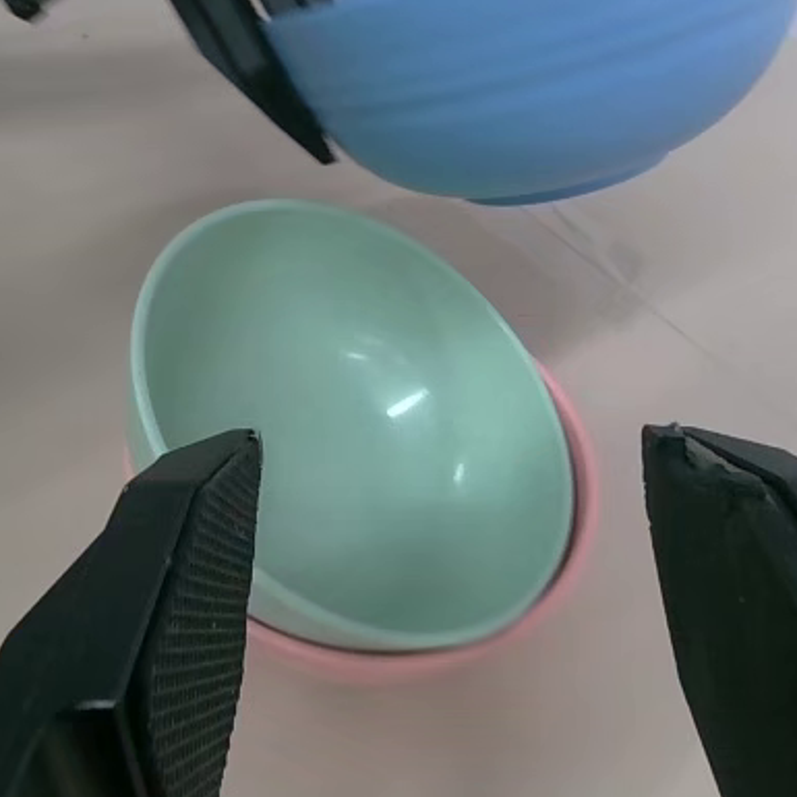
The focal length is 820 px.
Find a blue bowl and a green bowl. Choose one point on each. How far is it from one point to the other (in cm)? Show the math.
Blue bowl: pixel (551, 46), depth: about 16.5 cm
Green bowl: pixel (344, 406), depth: about 25.9 cm
Difference across the image: about 9.0 cm
Depth difference = 25.9 - 16.5 = 9.4 cm
Total distance = sqrt(difference across the image^2 + depth difference^2) = sqrt(9.0^2 + 9.4^2) = 13.0 cm
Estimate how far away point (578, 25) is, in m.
0.162
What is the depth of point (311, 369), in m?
0.260
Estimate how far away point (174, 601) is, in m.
0.065
